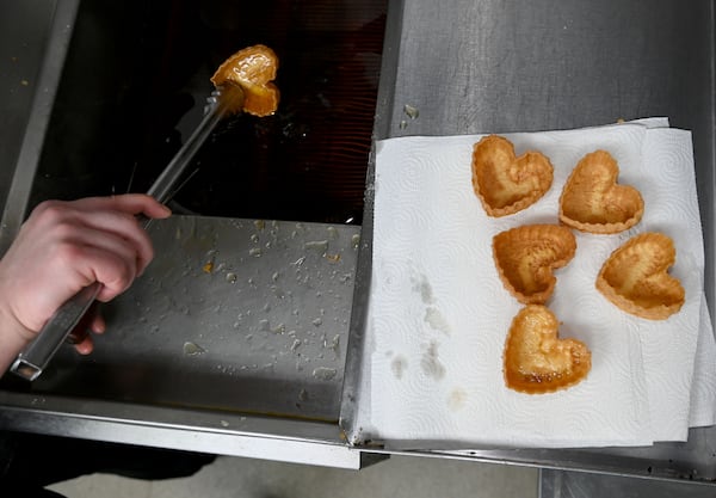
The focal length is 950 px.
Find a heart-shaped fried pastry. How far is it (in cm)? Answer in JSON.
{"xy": [642, 277], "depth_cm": 81.3}
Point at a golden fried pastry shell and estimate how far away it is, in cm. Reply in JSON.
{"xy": [599, 197], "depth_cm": 83.1}
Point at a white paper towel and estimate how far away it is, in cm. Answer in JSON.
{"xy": [476, 311], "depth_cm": 82.0}
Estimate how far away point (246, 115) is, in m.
0.978
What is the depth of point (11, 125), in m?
0.945
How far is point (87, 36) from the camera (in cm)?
94.9
